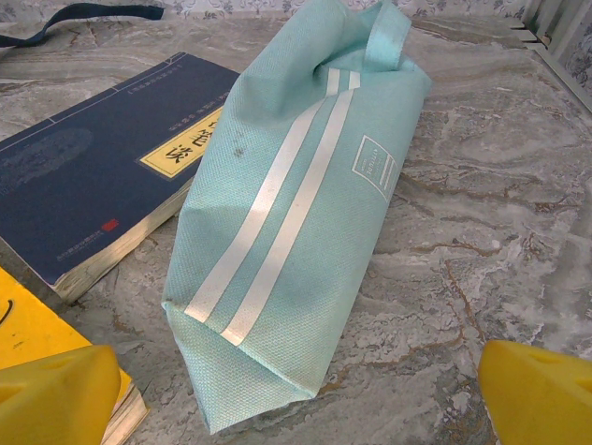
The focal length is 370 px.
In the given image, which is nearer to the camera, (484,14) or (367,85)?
(367,85)

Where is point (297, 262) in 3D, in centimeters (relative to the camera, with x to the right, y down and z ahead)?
(0.1, 1.5, 13.6)

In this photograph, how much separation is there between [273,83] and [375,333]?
123mm

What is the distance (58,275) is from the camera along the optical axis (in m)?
0.159

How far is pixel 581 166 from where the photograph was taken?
0.225 metres

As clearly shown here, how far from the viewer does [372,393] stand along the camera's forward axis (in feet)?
0.475

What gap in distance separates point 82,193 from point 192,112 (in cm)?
8.3

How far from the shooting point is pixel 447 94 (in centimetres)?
27.5

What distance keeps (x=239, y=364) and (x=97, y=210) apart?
118 mm

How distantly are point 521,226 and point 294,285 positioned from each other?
14.0 cm

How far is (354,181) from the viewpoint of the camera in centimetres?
15.6

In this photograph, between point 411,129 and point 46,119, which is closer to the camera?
point 411,129

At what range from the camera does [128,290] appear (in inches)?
6.86

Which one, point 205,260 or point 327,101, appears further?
point 327,101

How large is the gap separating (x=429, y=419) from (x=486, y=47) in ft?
1.038

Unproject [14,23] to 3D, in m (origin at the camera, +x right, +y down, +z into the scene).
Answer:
(-0.274, -0.193, 0.353)

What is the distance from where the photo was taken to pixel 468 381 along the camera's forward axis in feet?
0.483

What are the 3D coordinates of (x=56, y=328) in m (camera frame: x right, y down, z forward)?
(-0.093, 0.041, 0.141)

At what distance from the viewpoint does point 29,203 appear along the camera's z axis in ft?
0.615

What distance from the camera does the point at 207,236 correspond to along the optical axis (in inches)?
5.21

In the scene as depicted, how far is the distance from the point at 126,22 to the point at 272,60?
0.859 ft

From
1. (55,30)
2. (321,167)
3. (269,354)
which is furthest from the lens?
(55,30)

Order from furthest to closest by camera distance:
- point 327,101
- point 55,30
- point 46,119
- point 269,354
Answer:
point 55,30 > point 46,119 > point 327,101 > point 269,354
